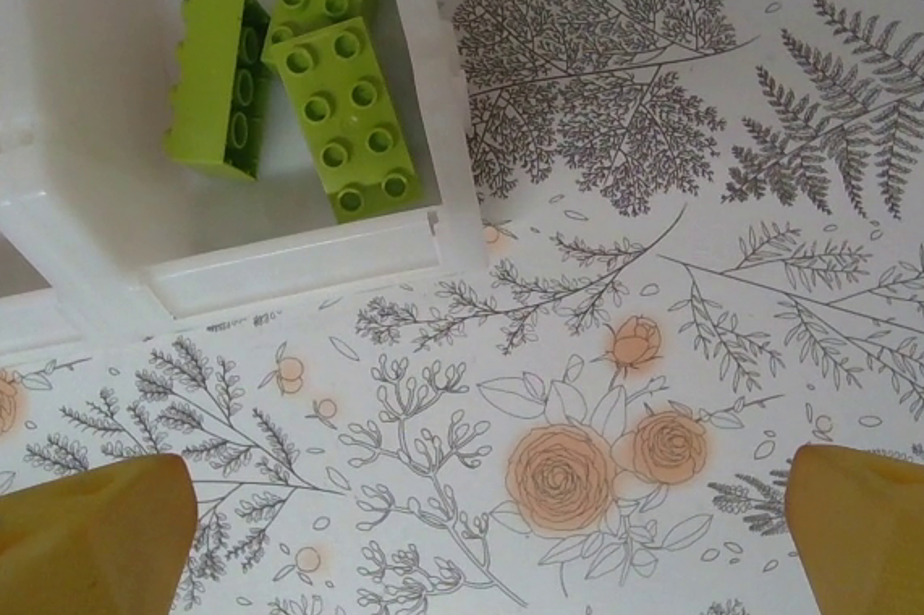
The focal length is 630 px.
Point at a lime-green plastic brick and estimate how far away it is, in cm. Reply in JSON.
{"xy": [329, 68], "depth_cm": 20.6}
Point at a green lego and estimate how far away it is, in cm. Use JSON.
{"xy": [214, 136], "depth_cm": 21.0}
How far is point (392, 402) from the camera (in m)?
0.235
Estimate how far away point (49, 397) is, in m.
0.240
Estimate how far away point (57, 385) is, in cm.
24.1
